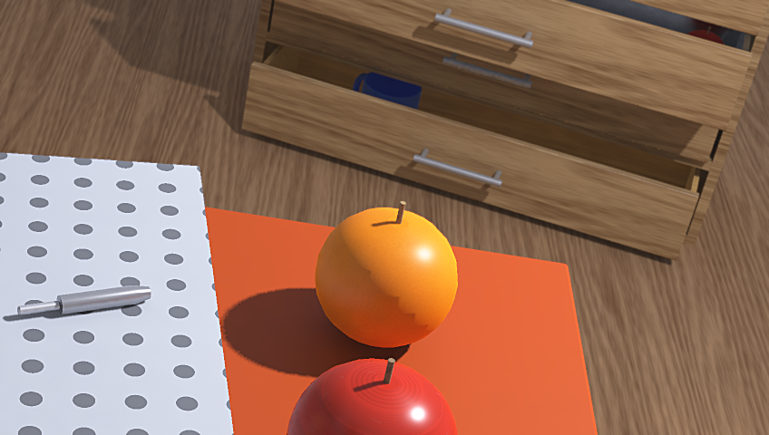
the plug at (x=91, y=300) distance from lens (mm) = 640
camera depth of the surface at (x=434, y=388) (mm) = 558
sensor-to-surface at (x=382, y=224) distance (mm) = 641
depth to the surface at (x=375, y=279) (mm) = 628
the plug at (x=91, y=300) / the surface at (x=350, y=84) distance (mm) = 1782
